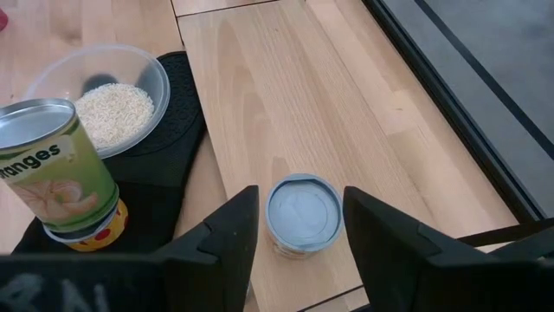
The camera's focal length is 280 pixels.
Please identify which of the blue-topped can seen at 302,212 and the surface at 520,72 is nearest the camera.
The blue-topped can seen at 302,212

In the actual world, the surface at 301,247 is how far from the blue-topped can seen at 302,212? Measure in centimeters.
2.7 cm

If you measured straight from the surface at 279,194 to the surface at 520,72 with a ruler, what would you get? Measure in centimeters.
216.4 cm

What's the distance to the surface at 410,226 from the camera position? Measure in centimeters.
7.2 cm

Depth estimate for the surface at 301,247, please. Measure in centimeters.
21.5 cm

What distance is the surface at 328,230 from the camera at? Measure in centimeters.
22.2 cm

